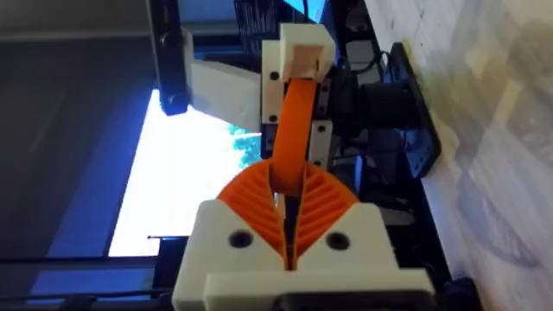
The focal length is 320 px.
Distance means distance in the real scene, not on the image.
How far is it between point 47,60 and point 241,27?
218.0 centimetres

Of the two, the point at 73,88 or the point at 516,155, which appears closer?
the point at 516,155

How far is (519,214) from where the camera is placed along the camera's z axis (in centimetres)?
24.1

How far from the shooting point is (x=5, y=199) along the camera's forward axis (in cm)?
228.8

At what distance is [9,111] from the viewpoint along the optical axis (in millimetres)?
2612

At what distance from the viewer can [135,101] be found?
282.6cm

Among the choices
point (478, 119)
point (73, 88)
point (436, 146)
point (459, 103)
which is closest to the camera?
point (478, 119)

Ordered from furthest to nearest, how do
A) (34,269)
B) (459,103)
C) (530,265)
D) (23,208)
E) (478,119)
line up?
(23,208)
(34,269)
(459,103)
(478,119)
(530,265)

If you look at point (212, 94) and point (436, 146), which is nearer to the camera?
point (212, 94)

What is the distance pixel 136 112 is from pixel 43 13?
3.376 feet

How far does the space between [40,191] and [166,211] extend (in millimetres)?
928

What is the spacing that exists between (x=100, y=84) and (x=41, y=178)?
3.119 feet

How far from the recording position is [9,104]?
103.92 inches

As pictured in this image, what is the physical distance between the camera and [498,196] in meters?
0.263

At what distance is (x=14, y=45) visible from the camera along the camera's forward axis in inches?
113.50

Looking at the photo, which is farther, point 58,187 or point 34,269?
point 58,187

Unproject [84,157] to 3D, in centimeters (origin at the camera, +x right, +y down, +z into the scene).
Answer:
(-156.3, 5.6, 251.9)

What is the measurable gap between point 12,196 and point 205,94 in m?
2.757

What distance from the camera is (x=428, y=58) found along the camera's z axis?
0.377m

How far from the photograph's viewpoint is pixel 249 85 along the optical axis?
0.295 metres

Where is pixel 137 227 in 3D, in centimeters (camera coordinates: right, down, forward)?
(-106.2, 57.6, 235.8)

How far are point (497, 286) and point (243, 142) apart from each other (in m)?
2.571

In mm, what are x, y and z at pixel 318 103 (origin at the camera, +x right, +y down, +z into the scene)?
(35, -43, 287)
